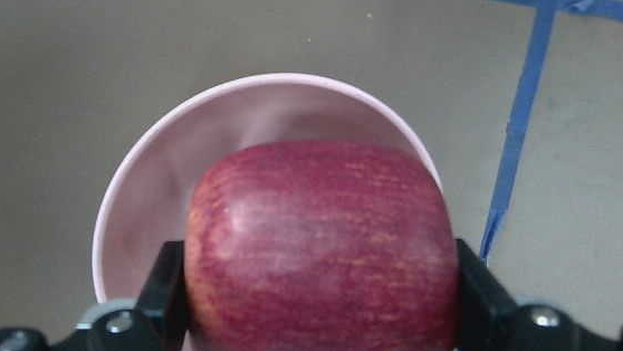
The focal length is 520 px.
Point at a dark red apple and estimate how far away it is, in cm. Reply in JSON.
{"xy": [322, 269], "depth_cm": 12.5}
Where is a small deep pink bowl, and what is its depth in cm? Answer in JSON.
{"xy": [274, 107], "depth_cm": 19.1}
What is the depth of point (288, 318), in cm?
12.4
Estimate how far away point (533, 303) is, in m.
0.113
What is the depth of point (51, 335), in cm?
22.2
